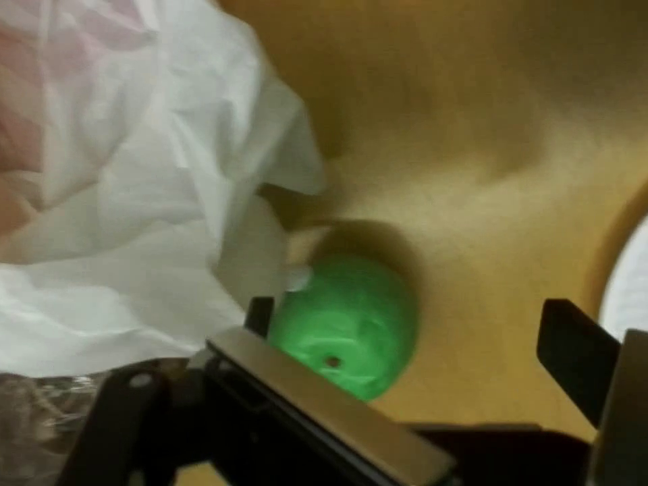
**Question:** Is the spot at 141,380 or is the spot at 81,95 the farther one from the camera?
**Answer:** spot at 81,95

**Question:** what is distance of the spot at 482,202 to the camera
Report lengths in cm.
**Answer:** 26.5

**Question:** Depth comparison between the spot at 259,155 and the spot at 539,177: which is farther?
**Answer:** spot at 539,177

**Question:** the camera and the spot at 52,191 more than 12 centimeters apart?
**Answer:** yes

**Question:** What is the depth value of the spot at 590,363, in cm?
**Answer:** 13.6

